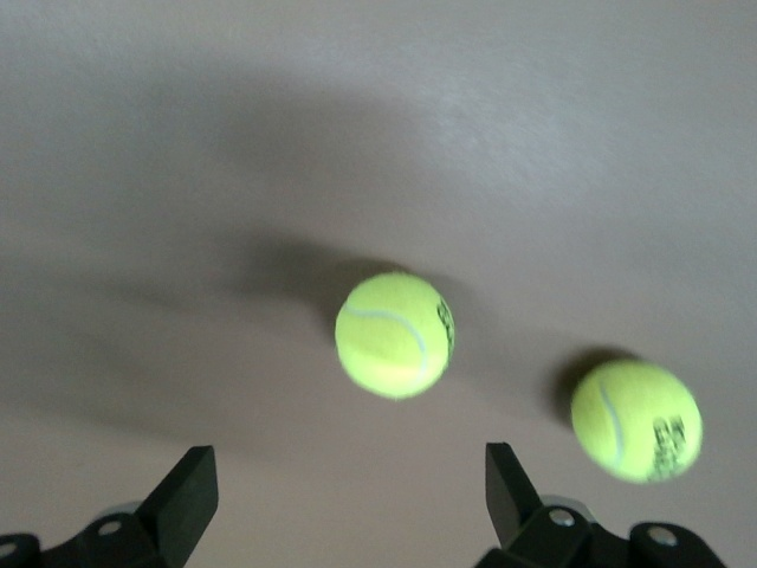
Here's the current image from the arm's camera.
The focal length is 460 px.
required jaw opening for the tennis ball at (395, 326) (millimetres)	63
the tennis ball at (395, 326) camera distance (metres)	0.23
